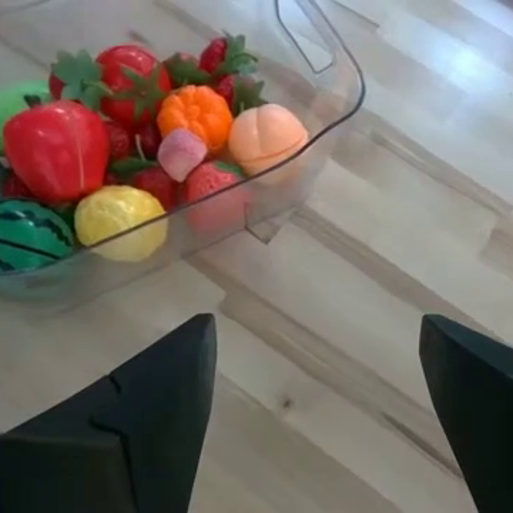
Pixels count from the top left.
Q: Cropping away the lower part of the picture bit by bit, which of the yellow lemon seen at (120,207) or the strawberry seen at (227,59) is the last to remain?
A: The strawberry
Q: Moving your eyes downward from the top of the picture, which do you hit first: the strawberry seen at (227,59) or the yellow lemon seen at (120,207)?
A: The strawberry
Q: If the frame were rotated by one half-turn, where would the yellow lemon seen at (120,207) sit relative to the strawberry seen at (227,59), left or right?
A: Right
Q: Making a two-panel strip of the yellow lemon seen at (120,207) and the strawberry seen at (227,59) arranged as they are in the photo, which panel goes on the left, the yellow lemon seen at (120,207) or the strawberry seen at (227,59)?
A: The yellow lemon
